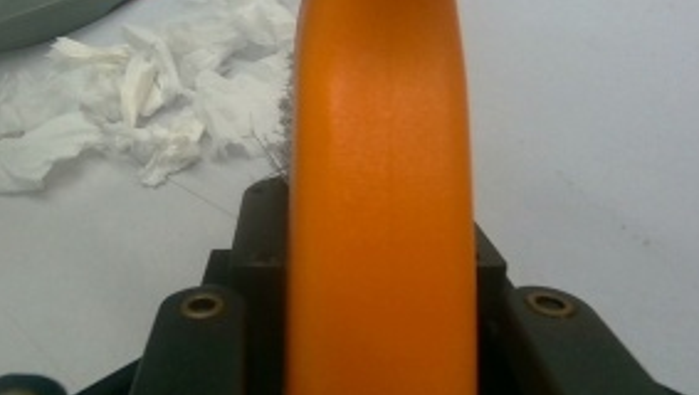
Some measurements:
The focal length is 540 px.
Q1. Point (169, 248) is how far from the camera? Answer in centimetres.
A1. About 23.2cm.

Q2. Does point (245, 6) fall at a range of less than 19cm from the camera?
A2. No.

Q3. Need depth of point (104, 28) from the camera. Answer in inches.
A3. About 13.7in.

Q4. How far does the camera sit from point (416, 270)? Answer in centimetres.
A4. About 6.9cm.

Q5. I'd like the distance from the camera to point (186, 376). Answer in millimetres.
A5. About 59mm.

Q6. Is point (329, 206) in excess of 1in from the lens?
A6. Yes.

